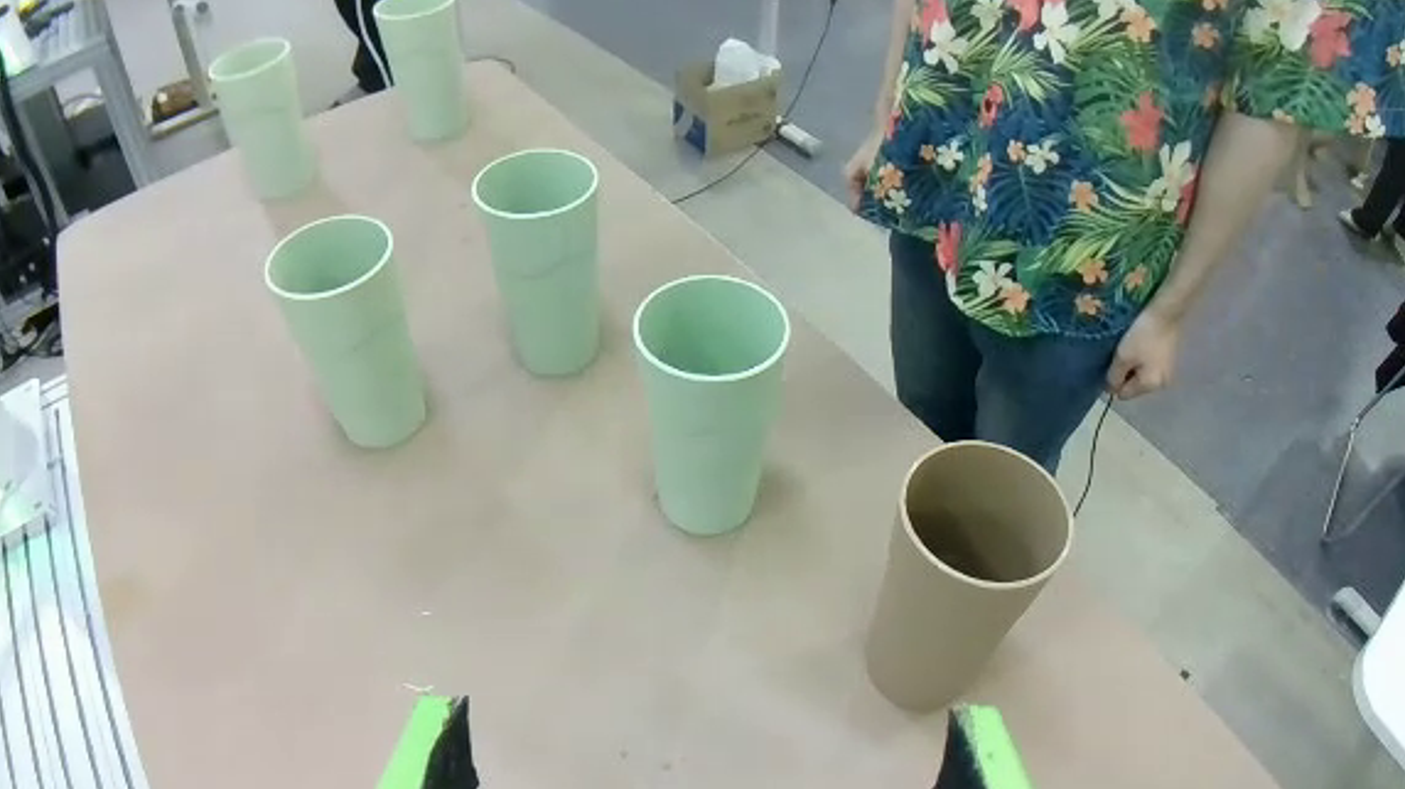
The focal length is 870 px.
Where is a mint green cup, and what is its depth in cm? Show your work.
Position in the image: (711, 335)
Edge pixels: (649, 405), (779, 405)
Span in the image = 779 - 649 = 130 px
Actual span ~ 7.4 cm
Distance = focal length * actual span / span in the image = 870 * 7.4 / 130 = 49.5 cm
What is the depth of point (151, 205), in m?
0.892
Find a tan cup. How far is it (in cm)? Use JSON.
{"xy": [983, 524], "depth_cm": 44.7}
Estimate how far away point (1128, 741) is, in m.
0.468
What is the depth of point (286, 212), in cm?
85.4
